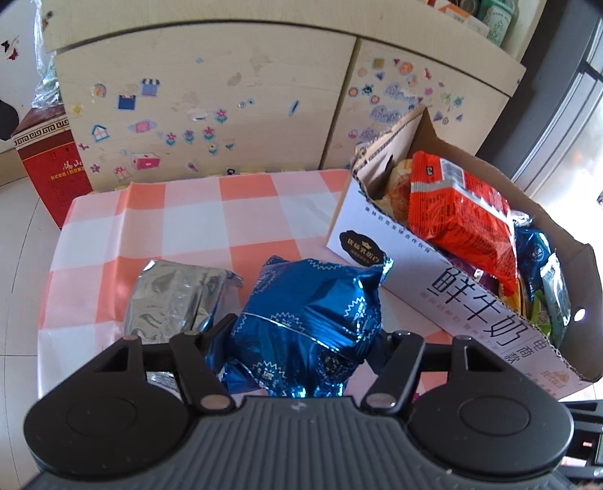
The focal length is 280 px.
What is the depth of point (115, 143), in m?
0.21
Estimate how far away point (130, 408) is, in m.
0.05
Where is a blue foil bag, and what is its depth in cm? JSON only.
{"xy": [308, 323], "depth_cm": 10.1}
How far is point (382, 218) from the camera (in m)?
0.17
